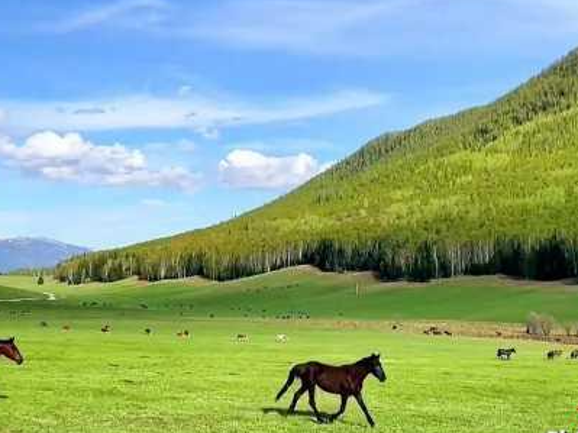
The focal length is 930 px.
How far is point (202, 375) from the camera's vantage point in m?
43.5

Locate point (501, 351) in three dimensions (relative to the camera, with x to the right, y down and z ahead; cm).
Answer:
(1581, 1000, 6965)

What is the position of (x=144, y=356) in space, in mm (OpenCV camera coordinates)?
(-8579, 8319, 55499)

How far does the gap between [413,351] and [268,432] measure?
49721mm

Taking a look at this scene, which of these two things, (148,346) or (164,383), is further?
(148,346)

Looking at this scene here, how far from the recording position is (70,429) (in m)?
26.5

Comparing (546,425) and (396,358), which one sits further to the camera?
(396,358)

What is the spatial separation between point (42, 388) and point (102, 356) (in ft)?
60.9

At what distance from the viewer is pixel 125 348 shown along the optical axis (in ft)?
214

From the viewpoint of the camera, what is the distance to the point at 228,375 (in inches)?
1735

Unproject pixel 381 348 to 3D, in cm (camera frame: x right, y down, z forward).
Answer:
(778, 1107, 7873)

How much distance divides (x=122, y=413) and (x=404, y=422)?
894cm

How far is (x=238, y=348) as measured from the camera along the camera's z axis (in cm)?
7249

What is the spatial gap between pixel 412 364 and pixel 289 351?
15.5 m

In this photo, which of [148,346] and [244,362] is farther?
[148,346]

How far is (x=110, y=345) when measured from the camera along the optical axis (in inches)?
2675

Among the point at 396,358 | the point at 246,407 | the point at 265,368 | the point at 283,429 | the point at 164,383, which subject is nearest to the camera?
the point at 283,429

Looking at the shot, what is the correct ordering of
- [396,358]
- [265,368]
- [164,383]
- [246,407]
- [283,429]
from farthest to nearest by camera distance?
[396,358] → [265,368] → [164,383] → [246,407] → [283,429]

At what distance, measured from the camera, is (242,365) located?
51.4 meters

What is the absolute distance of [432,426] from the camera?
2902cm

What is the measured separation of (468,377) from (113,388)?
19.4 metres

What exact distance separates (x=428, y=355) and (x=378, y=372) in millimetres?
43094

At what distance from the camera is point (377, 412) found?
104 ft
